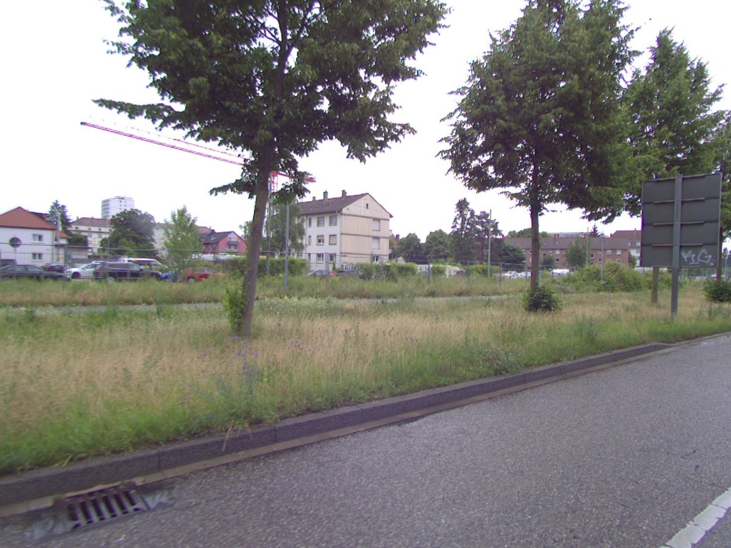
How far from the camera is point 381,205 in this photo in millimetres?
77526

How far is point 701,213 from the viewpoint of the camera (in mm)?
16197

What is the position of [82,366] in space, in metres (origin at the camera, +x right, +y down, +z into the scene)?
(-3.49, 1.10, 6.13)

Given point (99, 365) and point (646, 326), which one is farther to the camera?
point (646, 326)

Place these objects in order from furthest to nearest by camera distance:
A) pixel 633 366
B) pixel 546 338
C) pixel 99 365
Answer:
1. pixel 546 338
2. pixel 633 366
3. pixel 99 365

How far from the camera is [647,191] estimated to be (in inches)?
687

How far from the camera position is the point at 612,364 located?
27.7 feet

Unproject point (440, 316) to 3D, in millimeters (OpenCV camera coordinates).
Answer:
(1978, 1077, 12989)

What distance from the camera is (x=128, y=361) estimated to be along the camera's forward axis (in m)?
6.40

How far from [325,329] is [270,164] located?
3180 mm

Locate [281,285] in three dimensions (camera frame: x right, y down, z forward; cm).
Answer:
(-348, 47, 2038)

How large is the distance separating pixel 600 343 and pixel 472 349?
10.1 feet

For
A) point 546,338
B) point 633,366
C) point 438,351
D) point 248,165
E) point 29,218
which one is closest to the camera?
point 438,351

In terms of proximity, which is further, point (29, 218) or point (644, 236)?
point (29, 218)

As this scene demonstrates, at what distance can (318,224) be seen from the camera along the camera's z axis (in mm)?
76442

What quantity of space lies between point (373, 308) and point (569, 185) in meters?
7.75

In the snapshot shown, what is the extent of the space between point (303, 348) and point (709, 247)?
15418 millimetres

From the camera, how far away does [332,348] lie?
6.94 metres

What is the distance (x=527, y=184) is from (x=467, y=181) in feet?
10.3

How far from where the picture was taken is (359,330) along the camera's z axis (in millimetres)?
8923

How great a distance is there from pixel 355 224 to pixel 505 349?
66.5 m

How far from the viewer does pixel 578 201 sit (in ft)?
53.9
